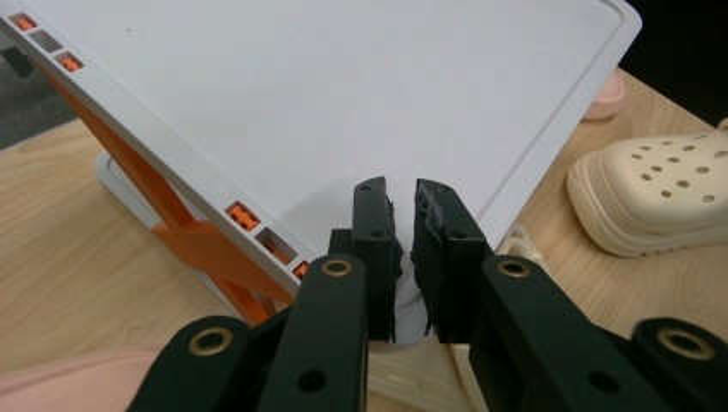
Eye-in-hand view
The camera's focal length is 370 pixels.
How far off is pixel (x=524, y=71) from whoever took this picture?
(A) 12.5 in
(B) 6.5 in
(B) 6.5 in
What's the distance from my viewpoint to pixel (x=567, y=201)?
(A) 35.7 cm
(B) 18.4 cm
(A) 35.7 cm
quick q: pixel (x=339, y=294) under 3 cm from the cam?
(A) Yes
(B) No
(B) No
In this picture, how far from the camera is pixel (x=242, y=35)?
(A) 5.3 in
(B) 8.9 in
(A) 5.3 in
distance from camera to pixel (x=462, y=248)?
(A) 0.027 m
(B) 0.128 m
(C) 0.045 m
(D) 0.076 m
(D) 0.076 m
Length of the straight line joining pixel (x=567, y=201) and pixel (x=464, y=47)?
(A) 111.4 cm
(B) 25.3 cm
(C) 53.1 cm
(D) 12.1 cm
(B) 25.3 cm
